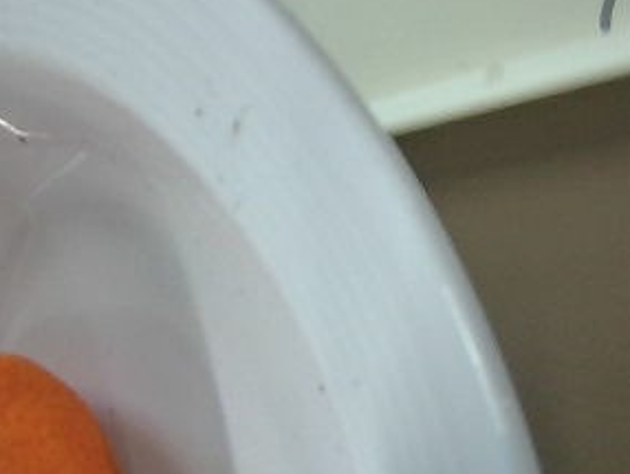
(1) If you stretched a string from point x=42, y=31 straight to point x=617, y=316, how long would it be, in centimeters? Round it. Answer in JSON.
Solution: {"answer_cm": 13}
(2) What's the distance to point x=42, y=31 from the camera position, in centimeters? Round it. Answer in JSON.
Solution: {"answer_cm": 15}
(3) Let me check the distance from point x=542, y=203 to point x=494, y=208. [centimeters] Round it. Answer in JSON.
Solution: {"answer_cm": 1}
